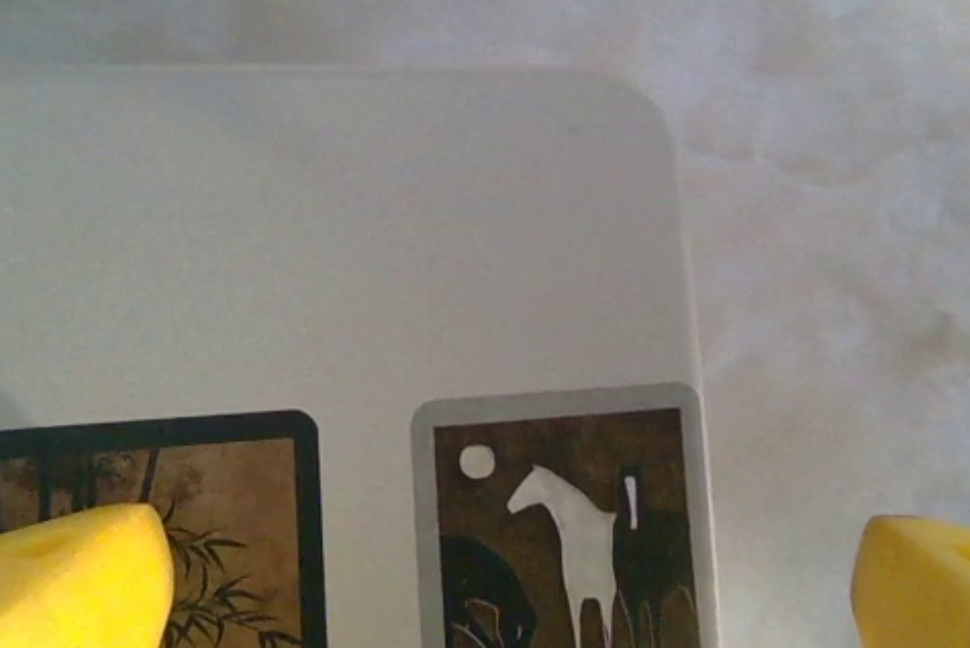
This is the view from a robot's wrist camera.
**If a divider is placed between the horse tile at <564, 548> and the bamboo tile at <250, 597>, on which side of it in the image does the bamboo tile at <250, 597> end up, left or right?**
Left

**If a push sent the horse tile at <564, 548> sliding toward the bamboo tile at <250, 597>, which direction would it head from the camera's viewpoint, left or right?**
Left

